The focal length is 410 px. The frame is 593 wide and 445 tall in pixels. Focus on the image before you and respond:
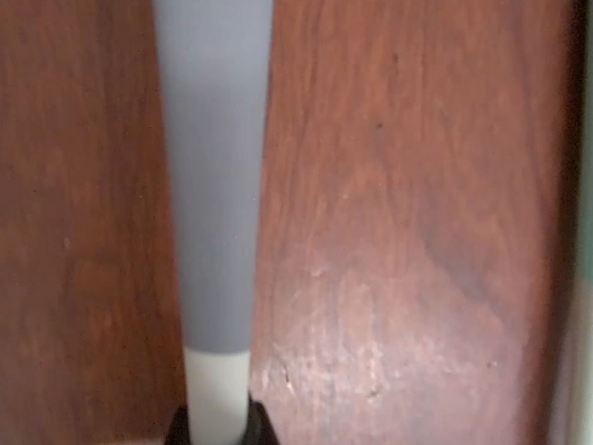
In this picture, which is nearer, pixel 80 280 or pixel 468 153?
pixel 80 280

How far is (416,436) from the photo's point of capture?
0.13 meters

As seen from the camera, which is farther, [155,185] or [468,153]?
[468,153]

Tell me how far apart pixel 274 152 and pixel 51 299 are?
0.197ft

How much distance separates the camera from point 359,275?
0.11 metres

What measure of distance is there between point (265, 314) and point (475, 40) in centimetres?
8.0

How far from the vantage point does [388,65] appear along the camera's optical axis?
0.10 m

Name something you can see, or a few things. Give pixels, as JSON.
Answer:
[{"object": "grey spatula", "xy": [208, 63]}]

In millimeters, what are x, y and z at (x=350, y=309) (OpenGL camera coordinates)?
(12, -21, -110)

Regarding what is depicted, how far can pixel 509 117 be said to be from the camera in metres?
0.11

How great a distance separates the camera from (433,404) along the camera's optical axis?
126 mm

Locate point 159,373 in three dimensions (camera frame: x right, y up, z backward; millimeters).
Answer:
(-34, -34, -98)

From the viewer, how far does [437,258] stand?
0.377ft

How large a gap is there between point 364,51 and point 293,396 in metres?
0.08

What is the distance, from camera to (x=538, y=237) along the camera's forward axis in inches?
4.84

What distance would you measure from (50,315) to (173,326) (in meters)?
0.03

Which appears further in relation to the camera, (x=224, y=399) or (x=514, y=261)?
(x=514, y=261)

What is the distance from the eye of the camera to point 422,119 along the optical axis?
104mm
